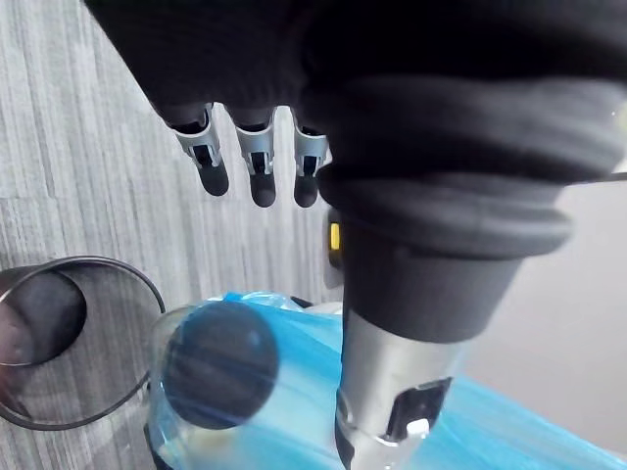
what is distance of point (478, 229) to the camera 56 mm
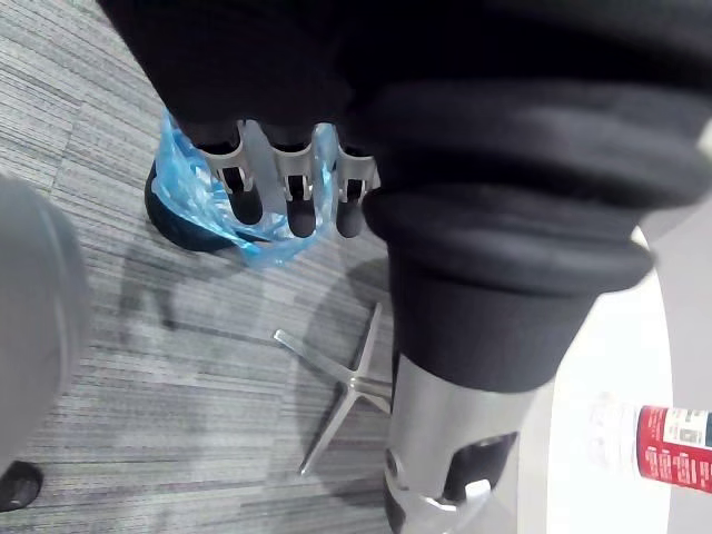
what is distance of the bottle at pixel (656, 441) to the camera 263 mm
